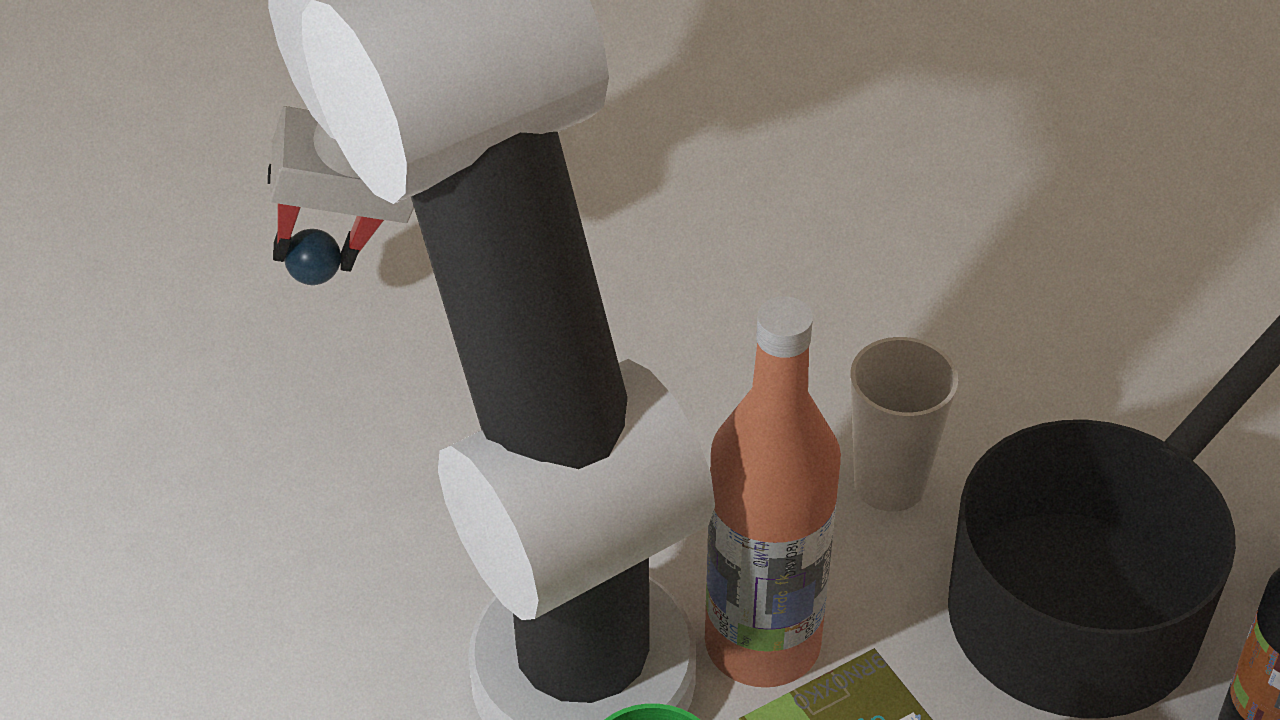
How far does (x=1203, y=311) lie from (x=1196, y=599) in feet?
0.914

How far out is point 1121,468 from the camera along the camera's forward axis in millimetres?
1352

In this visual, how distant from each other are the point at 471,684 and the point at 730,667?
0.165m

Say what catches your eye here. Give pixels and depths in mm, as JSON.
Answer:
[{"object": "pot", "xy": [1097, 555], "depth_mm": 1371}, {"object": "cup", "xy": [894, 436], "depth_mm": 1333}]

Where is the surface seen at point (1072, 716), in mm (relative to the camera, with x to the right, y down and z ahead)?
(273, 225, 1289)

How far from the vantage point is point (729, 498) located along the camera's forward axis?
1.184 m

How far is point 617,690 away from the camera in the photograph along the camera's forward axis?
1.258 meters

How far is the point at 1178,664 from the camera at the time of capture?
127.2 cm

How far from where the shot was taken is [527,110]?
102.5cm

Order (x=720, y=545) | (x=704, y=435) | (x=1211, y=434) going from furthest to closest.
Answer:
(x=704, y=435) > (x=1211, y=434) > (x=720, y=545)

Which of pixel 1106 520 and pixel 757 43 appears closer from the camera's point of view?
pixel 1106 520

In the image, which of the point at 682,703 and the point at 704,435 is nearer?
the point at 682,703

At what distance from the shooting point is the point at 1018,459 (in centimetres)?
134.3

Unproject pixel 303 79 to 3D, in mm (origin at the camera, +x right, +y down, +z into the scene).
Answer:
(-204, -170, 1243)

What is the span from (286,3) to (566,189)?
248 mm

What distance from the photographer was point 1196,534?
4.353 ft

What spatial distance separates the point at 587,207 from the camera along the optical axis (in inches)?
63.48

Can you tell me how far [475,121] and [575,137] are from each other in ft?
2.175
